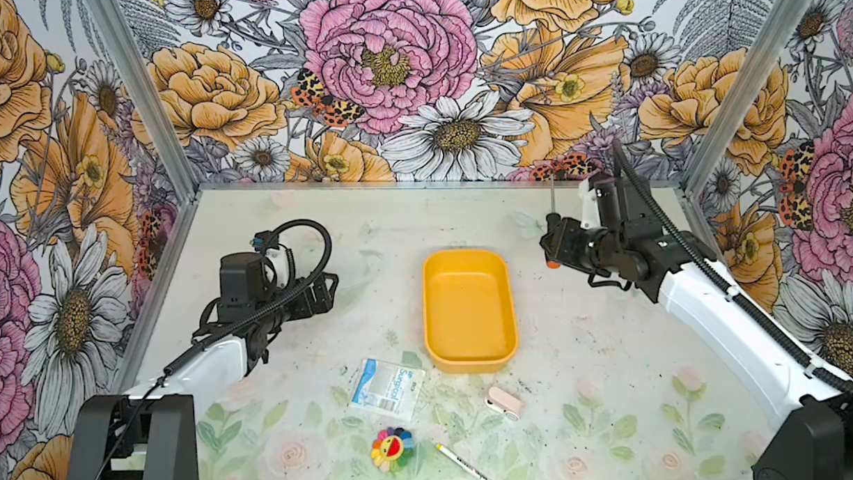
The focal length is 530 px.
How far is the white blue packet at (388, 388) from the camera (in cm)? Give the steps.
Endpoints: (380, 413), (395, 363)
Physical size: about 8.7 cm
Apparent size = sqrt((395 - 380)^2 + (413 - 363)^2) = 52 px
Depth = focal length * physical size / apparent size = 530 * 8.7 / 52 = 88.7 cm
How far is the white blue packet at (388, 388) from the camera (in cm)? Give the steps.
Endpoints: (358, 379), (418, 397)
Physical size: about 10.9 cm
Apparent size = sqrt((418 - 358)^2 + (397 - 379)^2) = 63 px
Depth = focal length * physical size / apparent size = 530 * 10.9 / 63 = 91.7 cm
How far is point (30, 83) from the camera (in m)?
0.770
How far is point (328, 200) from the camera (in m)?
1.225
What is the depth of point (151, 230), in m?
1.124
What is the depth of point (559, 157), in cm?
123.4
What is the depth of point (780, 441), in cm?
45.1
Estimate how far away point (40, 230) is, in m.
0.793
